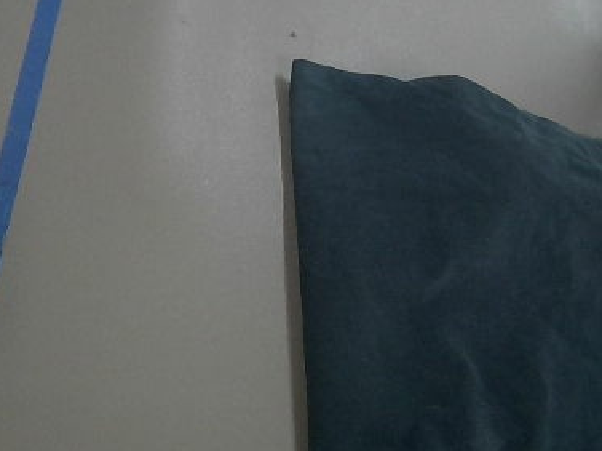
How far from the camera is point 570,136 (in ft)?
1.477

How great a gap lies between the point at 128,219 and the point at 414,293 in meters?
0.141

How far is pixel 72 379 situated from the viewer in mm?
284

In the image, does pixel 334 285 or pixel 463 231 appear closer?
pixel 334 285

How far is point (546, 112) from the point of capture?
1.491 ft

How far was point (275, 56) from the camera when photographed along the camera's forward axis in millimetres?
382

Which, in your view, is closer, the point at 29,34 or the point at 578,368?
the point at 29,34

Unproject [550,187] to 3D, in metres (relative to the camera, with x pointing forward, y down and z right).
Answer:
(0.425, -0.021, 0.138)

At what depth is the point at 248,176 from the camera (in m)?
0.350

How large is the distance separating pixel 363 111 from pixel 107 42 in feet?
0.429

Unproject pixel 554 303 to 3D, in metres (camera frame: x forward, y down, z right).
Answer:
(0.404, 0.041, 0.134)

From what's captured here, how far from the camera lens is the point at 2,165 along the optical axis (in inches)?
11.81

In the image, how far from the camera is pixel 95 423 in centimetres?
28.2

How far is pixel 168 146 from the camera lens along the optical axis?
33.7 cm

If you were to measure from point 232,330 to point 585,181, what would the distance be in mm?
237

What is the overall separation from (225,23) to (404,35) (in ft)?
0.357

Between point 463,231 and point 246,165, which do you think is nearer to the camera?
point 246,165

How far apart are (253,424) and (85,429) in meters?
0.070

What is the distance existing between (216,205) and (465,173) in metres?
0.143

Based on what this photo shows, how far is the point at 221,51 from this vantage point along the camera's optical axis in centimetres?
36.8

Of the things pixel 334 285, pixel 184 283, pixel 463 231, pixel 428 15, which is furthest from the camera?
pixel 428 15

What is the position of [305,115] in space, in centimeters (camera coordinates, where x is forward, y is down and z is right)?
(37.0, -5.4, 0.2)

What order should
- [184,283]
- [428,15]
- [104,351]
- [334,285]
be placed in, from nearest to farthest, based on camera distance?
[104,351] < [184,283] < [334,285] < [428,15]
